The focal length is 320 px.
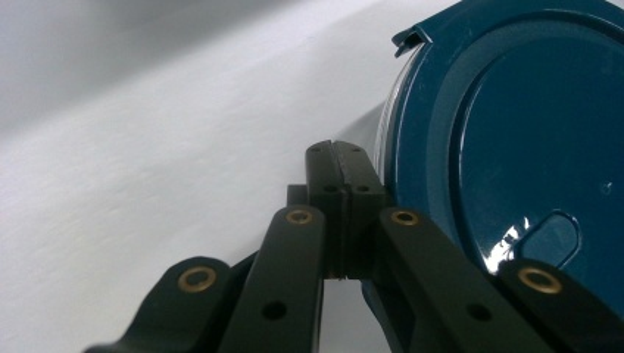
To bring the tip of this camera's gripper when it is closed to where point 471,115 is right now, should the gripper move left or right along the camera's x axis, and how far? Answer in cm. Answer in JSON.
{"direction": "right", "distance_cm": 4.6}

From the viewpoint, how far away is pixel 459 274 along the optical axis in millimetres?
60

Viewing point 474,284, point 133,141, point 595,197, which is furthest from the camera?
point 133,141

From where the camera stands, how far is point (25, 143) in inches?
4.96

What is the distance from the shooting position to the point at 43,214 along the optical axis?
0.123 meters

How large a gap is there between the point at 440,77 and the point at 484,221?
0.155 ft

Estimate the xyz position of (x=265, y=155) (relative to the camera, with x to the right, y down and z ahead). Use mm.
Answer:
(-21, -10, 147)

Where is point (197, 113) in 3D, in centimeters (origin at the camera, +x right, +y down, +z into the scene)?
(-5.1, -2.8, 14.3)

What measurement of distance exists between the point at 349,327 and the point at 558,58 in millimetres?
132

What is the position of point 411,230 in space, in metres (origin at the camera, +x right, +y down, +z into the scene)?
(0.023, 0.012, 0.073)

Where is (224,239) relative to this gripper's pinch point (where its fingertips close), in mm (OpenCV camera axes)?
(-42, 31, 29)

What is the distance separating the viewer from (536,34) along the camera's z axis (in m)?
0.109

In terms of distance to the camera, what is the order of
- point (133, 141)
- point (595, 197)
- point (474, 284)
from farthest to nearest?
point (133, 141)
point (595, 197)
point (474, 284)

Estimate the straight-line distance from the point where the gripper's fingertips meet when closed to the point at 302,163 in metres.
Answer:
0.044

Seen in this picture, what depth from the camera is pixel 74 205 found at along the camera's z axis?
0.412 feet

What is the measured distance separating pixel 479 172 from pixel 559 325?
5.7 centimetres

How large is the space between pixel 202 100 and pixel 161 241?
0.064 meters

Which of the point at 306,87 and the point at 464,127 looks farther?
the point at 306,87

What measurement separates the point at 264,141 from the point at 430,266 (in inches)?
4.06

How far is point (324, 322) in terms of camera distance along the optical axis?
139 mm

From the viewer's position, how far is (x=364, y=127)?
0.531ft

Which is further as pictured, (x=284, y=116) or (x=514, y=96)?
(x=284, y=116)

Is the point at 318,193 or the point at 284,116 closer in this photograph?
the point at 318,193

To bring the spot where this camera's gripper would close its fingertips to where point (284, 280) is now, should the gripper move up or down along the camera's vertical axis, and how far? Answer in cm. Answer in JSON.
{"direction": "down", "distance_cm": 2.4}

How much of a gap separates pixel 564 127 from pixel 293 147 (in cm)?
10.4

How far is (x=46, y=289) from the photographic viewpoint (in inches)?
4.65

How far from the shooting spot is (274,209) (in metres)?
0.143
